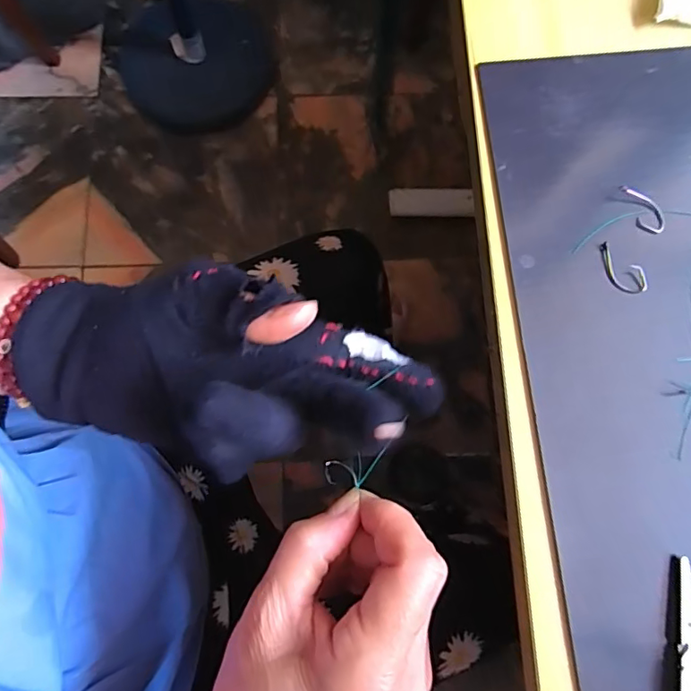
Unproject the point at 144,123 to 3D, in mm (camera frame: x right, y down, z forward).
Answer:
(-444, -490, 1159)

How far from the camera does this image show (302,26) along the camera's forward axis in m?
1.227

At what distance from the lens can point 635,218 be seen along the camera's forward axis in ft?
0.728

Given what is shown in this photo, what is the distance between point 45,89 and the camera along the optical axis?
3.837 feet

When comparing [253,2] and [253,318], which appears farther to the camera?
[253,2]

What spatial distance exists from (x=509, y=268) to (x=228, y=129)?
1090 mm

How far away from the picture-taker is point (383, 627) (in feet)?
0.596

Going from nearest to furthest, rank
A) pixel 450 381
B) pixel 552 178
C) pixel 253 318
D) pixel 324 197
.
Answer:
pixel 253 318
pixel 552 178
pixel 450 381
pixel 324 197

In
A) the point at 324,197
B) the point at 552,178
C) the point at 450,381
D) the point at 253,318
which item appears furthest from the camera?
the point at 324,197

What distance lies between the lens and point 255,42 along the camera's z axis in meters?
1.152

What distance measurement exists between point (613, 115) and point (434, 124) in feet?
3.265

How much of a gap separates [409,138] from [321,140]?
19.3 centimetres

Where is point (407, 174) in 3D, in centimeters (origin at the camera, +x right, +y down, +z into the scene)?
(13.4, -36.7, 112.9)

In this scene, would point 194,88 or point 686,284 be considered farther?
point 194,88

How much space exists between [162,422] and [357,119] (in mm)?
1067

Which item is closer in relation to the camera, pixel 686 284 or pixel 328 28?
pixel 686 284

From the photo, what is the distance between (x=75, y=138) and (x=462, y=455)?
1.058m

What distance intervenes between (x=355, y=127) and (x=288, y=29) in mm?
313

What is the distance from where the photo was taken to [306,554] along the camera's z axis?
21.0 centimetres

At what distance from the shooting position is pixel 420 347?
41.22 inches

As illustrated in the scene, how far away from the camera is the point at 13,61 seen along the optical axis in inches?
46.81

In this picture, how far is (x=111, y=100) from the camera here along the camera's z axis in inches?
46.02

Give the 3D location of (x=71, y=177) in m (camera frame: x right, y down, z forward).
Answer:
(-0.588, -0.360, 1.124)
